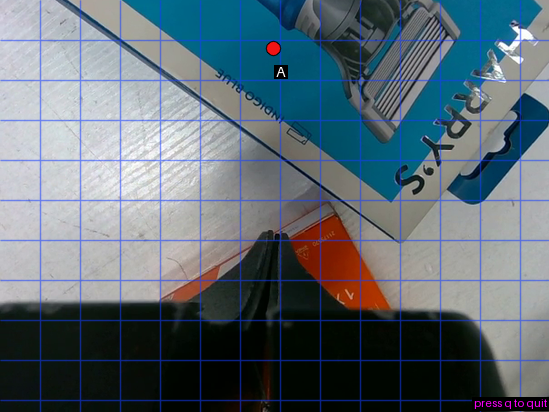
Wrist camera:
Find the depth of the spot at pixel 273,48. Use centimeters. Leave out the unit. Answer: 12.5
